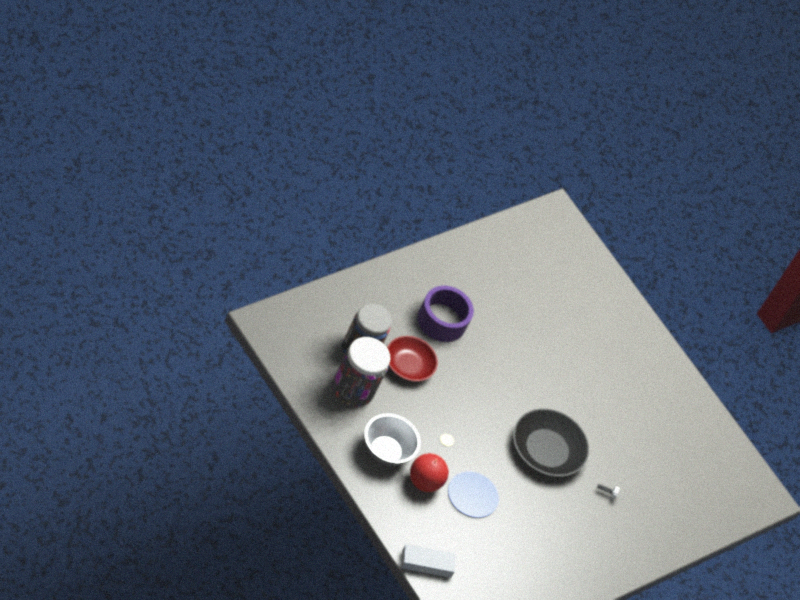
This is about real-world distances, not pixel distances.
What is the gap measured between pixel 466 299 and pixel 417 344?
0.131m

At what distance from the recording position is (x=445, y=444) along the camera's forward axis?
4.960m

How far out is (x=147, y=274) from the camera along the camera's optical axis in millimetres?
6031

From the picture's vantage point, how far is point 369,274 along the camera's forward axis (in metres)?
5.139

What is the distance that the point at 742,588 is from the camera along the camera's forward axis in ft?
19.672

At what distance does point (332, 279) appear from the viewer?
5107mm

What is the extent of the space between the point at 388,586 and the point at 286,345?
0.926m

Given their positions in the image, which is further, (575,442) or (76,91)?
(76,91)

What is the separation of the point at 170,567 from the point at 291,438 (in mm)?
434

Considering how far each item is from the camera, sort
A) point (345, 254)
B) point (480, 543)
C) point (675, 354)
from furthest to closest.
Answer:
1. point (345, 254)
2. point (675, 354)
3. point (480, 543)

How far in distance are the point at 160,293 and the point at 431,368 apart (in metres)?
1.140

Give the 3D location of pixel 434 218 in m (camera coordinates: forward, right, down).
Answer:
(6.356, 0.079, -0.186)

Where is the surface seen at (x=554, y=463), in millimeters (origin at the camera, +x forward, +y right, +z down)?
(5002, 278, 294)

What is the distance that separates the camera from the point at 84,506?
564.4 centimetres

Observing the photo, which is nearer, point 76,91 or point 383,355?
point 383,355

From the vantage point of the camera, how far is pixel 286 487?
5811 millimetres

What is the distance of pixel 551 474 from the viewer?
4.960m
